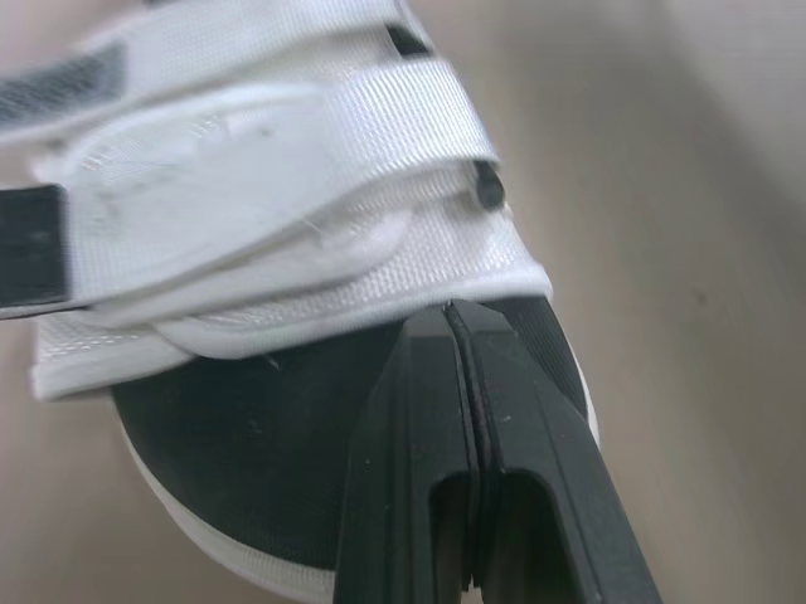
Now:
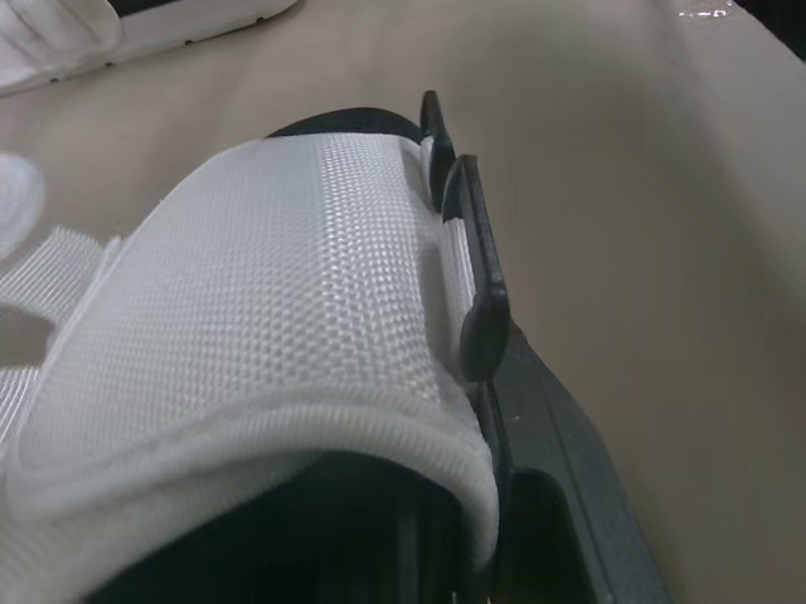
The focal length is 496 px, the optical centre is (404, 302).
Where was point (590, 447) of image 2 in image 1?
on the gripper
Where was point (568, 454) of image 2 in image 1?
on the gripper
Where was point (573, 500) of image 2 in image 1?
on the gripper
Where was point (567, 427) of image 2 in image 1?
on the gripper
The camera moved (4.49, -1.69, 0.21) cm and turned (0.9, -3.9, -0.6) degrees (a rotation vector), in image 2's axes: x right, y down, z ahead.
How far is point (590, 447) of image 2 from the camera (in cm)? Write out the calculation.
In image 1: it moves with the camera, so can't triangulate
Depth by eye ~ 6.3 cm
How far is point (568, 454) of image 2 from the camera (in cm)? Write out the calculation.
In image 1: it moves with the camera, so can't triangulate
Depth by eye ~ 6.0 cm
